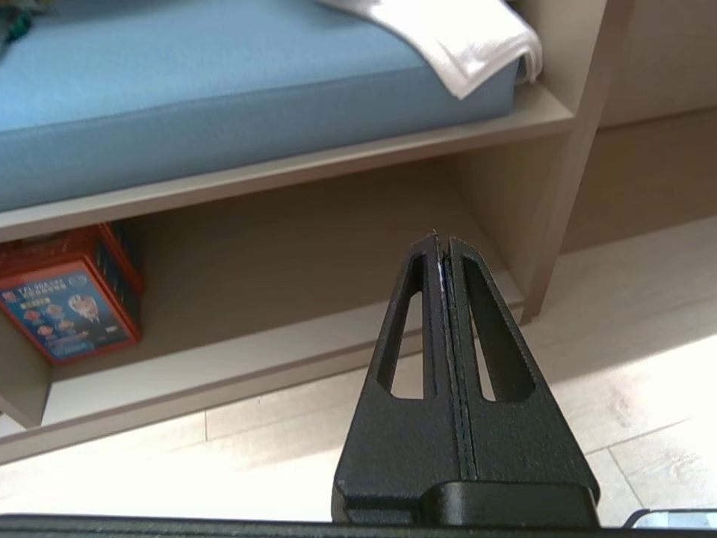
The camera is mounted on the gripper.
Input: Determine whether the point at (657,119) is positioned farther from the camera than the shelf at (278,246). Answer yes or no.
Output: yes
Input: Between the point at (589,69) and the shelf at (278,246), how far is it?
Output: ~61.2 centimetres
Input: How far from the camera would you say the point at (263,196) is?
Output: ~104.0 centimetres
